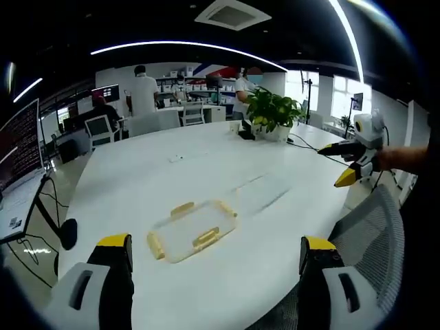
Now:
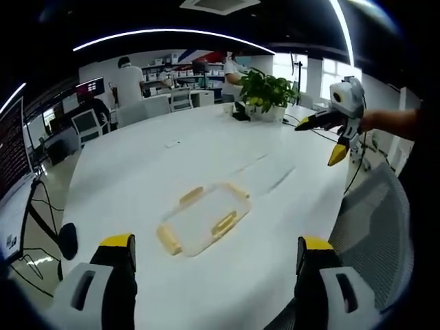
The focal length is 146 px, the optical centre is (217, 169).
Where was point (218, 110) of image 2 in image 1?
[224, 127]
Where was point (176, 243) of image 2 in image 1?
[160, 249]
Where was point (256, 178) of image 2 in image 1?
[249, 198]
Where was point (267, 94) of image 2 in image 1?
[272, 114]
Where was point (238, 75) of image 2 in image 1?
[246, 93]
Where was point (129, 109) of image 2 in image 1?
[139, 120]
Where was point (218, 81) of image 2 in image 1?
[231, 97]
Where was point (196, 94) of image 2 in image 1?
[209, 109]
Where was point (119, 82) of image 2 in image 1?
[134, 91]
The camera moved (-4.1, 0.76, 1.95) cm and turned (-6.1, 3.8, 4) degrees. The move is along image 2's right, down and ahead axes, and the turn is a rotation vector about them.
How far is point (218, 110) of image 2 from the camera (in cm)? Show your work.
Same point in image 1: (224, 127)
Lens distortion: small
Without the rotation = (224, 127) rotated by (6.1, -3.8, -4) degrees = (211, 110)
Shift in x = 211 - 218 = -7 px, too small to triangulate
Depth ~ 107.1 cm
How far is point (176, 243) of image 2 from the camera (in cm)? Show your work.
Same point in image 1: (160, 249)
Lens distortion: too large to triangulate
Depth ~ 22.9 cm
